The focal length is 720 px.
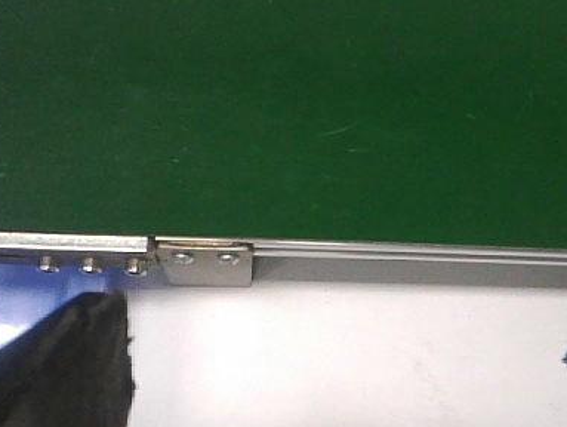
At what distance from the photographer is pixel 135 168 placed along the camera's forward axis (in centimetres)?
26.0

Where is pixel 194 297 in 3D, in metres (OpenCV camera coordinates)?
(-0.037, 0.035, 0.316)

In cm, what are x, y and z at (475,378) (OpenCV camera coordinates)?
(8.2, 7.1, 31.0)

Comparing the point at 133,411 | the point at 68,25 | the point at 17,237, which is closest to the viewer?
the point at 17,237

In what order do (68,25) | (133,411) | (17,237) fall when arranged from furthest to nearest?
(133,411) → (68,25) → (17,237)

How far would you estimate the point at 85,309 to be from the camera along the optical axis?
10.3 centimetres

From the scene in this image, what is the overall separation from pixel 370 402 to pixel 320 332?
35 mm

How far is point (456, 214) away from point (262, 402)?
11.4cm

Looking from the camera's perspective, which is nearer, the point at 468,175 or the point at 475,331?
the point at 468,175

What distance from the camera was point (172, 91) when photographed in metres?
0.268

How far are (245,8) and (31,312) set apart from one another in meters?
0.150

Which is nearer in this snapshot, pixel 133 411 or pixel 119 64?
pixel 119 64

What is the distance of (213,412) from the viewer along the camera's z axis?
0.304 metres

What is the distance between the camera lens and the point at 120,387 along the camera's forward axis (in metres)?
0.112

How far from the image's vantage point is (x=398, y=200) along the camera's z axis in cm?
26.0

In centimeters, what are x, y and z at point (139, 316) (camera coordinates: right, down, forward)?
(-5.9, 4.2, 31.4)

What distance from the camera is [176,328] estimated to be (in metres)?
0.312

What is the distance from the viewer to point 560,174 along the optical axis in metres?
0.266

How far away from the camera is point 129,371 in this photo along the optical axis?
11.6 centimetres

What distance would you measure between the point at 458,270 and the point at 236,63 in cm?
12.5

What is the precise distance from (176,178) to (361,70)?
0.265ft

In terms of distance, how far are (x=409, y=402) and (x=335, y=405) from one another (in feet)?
0.102

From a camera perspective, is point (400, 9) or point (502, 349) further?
point (502, 349)
